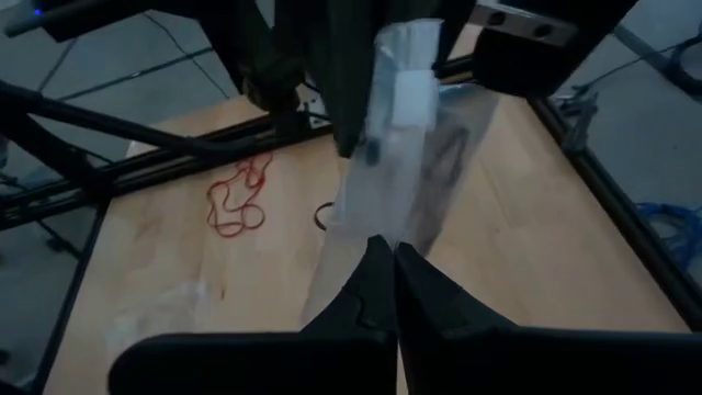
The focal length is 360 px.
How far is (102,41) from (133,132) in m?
3.377

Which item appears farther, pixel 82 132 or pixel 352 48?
pixel 82 132

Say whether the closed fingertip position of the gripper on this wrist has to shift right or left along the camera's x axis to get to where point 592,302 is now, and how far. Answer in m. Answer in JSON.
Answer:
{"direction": "right", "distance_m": 0.231}

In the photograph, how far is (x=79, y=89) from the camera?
2605mm

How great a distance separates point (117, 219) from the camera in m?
0.600

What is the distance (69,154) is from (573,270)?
29.00 inches

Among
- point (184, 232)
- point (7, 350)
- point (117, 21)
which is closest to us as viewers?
point (184, 232)

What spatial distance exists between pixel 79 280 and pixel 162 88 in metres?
2.149

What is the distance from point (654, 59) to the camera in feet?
4.873

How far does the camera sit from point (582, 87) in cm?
149.2

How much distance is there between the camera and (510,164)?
1.563 feet

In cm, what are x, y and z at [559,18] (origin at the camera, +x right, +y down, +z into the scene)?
(8.3, -7.3, 14.3)

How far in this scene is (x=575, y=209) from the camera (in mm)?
419

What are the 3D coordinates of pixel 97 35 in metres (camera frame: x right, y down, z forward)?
(-2.310, -1.467, 3.159)

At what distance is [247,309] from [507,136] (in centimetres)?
42.3

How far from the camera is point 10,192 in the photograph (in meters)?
0.680

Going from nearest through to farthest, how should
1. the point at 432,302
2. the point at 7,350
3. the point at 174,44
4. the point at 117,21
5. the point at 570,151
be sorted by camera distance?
the point at 432,302 < the point at 570,151 < the point at 117,21 < the point at 7,350 < the point at 174,44

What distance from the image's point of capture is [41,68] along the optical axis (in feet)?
9.559

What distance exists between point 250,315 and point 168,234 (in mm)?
217

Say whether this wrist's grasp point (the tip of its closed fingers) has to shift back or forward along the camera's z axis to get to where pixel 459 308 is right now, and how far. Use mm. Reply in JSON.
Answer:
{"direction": "back", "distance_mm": 44}

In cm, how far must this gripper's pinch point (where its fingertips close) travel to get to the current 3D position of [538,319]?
32.4

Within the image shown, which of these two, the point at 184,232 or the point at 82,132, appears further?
the point at 82,132

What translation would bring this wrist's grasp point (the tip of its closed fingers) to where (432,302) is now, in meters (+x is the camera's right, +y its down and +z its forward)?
(0.004, 0.001, -0.041)

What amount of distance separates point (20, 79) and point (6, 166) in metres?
1.943

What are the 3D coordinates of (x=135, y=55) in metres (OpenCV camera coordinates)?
(-1.688, -1.108, 2.717)

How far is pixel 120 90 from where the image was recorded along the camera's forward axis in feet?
8.043

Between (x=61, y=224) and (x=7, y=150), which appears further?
(x=7, y=150)
